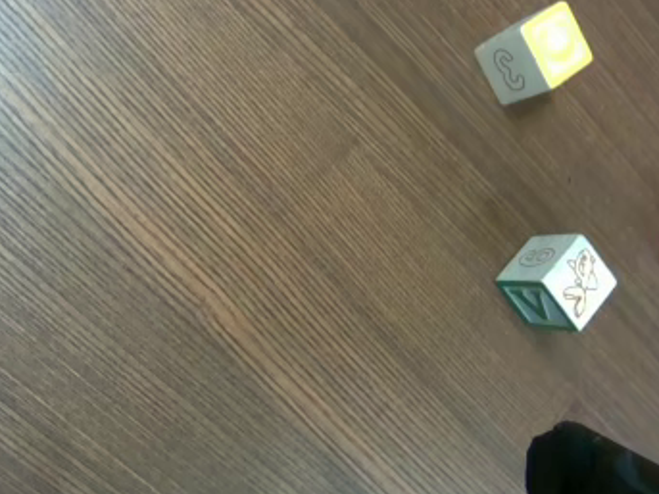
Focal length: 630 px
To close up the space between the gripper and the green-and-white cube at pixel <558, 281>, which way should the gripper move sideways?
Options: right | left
right
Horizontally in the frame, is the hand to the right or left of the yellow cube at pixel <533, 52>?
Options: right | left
left
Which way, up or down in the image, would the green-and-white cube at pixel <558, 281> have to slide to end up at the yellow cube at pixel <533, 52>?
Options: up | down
up
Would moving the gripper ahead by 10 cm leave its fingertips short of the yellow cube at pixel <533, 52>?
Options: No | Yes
Yes
